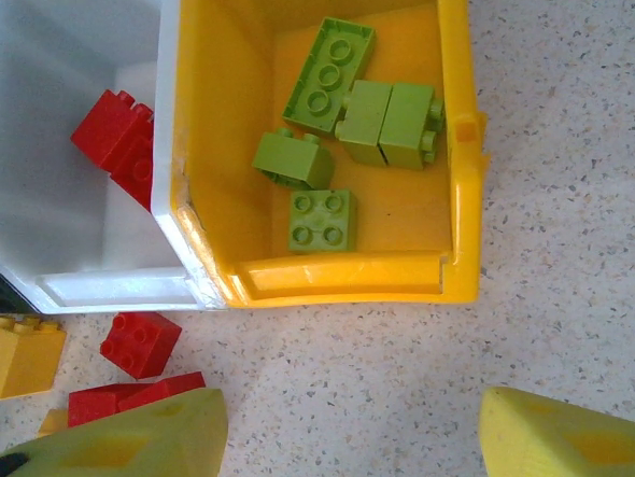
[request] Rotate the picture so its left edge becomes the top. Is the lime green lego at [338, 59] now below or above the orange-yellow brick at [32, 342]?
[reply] below
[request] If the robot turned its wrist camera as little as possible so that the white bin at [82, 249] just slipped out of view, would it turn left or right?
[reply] right
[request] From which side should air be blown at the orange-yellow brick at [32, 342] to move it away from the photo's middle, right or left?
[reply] right
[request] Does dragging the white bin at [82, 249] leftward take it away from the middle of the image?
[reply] yes
